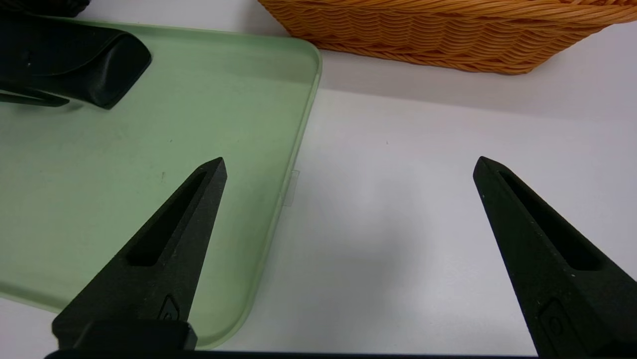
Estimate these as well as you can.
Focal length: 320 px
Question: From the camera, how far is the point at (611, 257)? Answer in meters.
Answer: approx. 0.208 m

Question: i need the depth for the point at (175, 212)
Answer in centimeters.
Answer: approx. 8.7 cm

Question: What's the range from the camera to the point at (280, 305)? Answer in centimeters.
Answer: approx. 21.5 cm

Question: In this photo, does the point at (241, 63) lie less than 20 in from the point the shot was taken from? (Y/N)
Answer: Y

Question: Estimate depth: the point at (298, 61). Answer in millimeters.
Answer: approx. 307 mm

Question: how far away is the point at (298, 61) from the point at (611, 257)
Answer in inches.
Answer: approx. 11.2 in

